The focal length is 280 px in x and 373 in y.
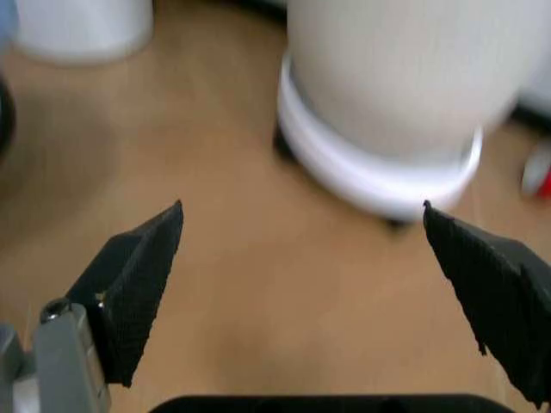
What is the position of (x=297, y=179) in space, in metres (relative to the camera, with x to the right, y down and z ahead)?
(0.046, -0.041, 0.511)

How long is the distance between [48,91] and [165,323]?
451mm

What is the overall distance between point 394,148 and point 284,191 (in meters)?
0.185

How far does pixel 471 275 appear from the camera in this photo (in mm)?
85

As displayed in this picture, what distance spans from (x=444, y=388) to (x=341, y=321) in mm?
147

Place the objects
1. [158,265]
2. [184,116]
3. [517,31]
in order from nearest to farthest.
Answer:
[158,265] → [517,31] → [184,116]

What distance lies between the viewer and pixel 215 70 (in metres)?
0.648

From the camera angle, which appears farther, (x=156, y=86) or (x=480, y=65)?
(x=156, y=86)

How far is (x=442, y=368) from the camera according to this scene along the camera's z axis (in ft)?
1.228

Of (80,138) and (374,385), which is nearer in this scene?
(374,385)

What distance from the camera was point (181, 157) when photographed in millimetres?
500

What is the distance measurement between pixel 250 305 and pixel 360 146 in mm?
257

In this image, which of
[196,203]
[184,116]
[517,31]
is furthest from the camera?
[184,116]

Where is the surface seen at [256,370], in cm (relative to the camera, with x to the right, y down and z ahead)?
(-1.8, 14.9, 34.4)

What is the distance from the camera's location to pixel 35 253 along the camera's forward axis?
1.247ft

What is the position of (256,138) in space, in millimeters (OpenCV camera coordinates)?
(-29, -104, 550)

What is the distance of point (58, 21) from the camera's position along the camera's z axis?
2.010ft

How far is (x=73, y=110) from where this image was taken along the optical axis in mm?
525

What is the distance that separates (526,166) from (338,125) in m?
0.489

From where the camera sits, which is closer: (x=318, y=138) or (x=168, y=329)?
(x=168, y=329)

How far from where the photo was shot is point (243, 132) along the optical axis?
55.3 cm

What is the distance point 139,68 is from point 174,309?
445 millimetres

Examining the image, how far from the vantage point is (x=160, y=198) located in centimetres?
45.2
